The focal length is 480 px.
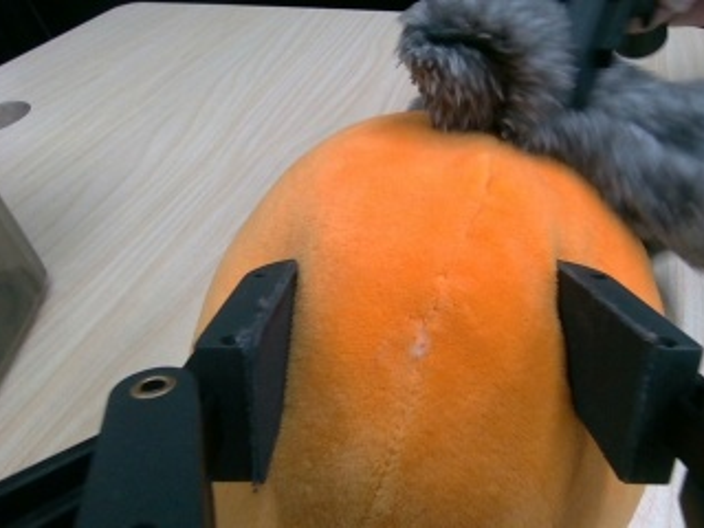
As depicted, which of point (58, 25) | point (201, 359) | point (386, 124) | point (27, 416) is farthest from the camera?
point (58, 25)

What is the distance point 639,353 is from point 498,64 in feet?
0.269

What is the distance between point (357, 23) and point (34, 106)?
10.97 inches

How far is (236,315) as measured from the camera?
0.245 ft

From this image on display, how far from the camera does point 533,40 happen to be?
4.48 inches

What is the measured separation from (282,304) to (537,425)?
47mm

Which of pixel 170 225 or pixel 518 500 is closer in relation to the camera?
pixel 518 500

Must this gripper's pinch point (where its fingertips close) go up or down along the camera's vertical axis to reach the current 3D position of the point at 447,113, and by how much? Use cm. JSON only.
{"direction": "up", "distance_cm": 4.7}

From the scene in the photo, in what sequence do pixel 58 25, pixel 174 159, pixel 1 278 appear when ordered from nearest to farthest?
pixel 1 278 < pixel 174 159 < pixel 58 25

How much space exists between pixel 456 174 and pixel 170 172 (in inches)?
9.27

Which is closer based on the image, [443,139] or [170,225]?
[443,139]

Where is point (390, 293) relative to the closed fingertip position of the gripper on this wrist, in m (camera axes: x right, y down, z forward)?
(-0.010, -0.002, -0.029)

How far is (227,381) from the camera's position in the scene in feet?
0.222

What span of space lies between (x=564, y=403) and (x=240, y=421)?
5.4 centimetres

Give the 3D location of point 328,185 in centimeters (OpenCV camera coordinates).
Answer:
(-0.5, -1.6, 9.9)

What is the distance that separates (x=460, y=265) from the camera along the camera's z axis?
8.4 centimetres

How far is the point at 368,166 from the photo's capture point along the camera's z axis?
0.115 metres

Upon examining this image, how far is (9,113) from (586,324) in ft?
1.479

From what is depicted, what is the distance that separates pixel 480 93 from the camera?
118 mm

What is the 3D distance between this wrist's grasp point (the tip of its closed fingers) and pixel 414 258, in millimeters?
25

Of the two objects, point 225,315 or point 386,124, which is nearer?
point 225,315

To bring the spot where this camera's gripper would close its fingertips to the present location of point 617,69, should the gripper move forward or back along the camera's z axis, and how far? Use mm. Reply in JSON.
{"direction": "forward", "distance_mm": 22}

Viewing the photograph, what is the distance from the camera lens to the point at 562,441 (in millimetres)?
79

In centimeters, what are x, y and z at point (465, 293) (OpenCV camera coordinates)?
(2.0, 0.5, 8.2)

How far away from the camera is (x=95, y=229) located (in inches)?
10.53

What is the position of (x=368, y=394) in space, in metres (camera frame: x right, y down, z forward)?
(0.003, 0.021, 0.078)

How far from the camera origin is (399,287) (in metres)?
0.083
